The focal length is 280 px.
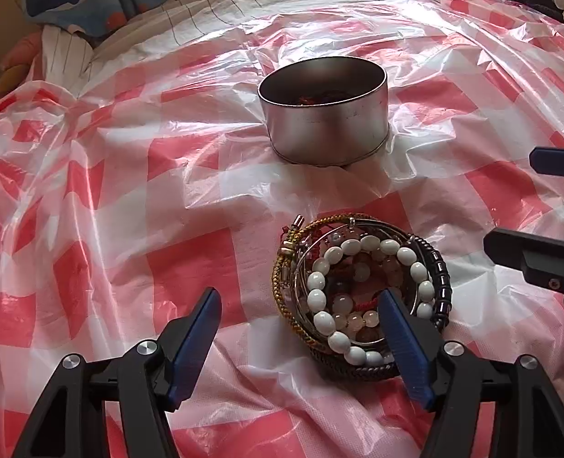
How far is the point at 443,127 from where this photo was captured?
186mm

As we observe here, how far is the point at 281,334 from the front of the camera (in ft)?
0.426

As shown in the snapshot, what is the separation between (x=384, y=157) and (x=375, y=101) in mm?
41

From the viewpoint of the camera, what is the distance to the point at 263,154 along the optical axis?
205 mm

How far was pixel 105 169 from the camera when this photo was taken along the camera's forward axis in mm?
210

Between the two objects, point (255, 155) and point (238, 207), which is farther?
point (255, 155)

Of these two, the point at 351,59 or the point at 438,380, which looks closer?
the point at 438,380

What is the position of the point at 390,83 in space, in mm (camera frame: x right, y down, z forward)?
(103, -141, 231)

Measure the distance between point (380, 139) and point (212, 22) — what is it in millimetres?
553

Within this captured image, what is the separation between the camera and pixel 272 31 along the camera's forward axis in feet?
1.139

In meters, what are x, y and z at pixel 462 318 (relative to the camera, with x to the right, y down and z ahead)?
(0.089, 0.046, 0.115)

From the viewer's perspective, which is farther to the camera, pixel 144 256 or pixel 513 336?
pixel 144 256

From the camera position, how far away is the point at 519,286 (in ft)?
0.367

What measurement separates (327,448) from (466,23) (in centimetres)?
50.9

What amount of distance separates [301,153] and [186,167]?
8.2cm

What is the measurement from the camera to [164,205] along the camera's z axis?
0.171m

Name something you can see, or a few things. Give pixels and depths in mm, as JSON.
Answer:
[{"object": "round metal tin", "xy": [325, 110], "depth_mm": 161}]

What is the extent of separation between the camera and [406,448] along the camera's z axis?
0.078 m
